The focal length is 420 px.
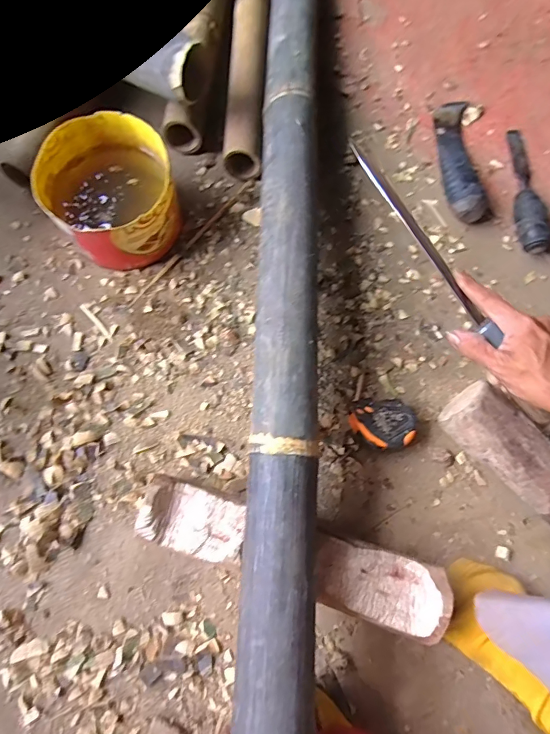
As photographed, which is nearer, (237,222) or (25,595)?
(25,595)

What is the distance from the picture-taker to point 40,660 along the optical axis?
423 mm

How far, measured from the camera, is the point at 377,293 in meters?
0.542

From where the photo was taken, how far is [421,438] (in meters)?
0.494

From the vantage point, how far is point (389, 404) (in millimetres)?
476

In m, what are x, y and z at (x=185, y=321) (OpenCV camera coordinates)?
(-0.112, -0.057, 0.522)

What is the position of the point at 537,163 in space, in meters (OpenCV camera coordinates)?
(0.367, -0.285, 0.588)

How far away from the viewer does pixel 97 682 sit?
16.58 inches

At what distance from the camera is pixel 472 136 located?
1.952 ft

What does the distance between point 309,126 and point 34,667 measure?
660 mm

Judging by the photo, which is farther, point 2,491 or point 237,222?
point 237,222

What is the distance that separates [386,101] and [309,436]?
52.0 cm

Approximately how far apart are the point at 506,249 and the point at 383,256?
0.166 metres

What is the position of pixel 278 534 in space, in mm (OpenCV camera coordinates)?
(3, 144, 361)

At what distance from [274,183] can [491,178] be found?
321 mm

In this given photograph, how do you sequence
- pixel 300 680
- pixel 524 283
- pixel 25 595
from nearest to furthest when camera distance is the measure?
pixel 300 680
pixel 25 595
pixel 524 283

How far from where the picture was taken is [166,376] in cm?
50.3

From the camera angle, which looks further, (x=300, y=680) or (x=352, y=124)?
(x=352, y=124)

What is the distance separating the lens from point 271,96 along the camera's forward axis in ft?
1.732

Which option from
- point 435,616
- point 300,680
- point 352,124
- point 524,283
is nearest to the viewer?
point 300,680

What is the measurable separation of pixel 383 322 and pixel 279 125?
26.8 cm

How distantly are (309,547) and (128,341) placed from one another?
317 millimetres

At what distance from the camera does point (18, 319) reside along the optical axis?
50.9cm
